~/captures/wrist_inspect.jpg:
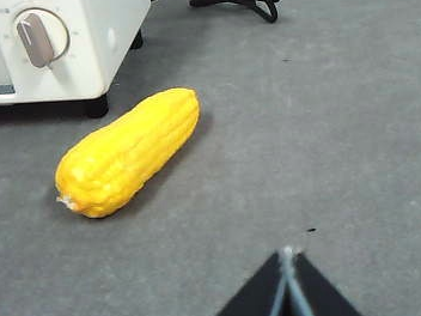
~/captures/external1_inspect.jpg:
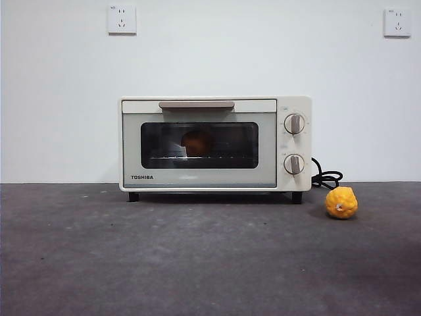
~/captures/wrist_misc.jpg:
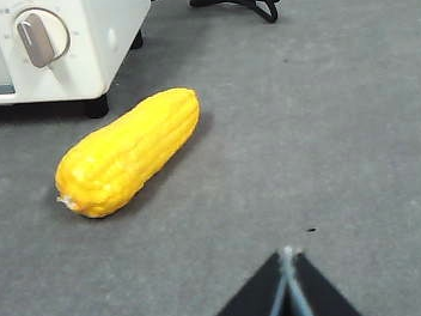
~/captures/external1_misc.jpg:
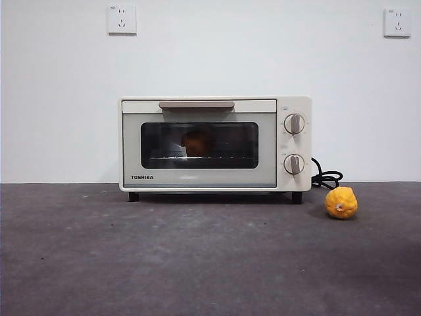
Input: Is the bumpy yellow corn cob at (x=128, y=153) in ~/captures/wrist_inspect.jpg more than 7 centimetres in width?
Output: no
